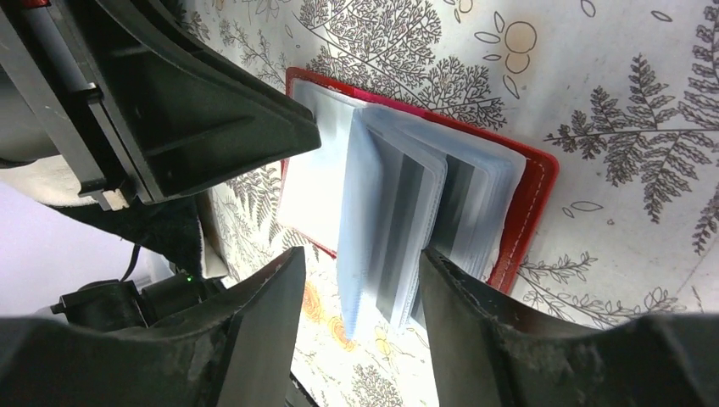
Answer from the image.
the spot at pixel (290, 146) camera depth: 18.3 cm
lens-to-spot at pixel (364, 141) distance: 14.7 cm
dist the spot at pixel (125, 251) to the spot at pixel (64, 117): 68.2 cm
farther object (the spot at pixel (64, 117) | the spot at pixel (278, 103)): the spot at pixel (278, 103)
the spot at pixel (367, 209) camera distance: 15.9 cm
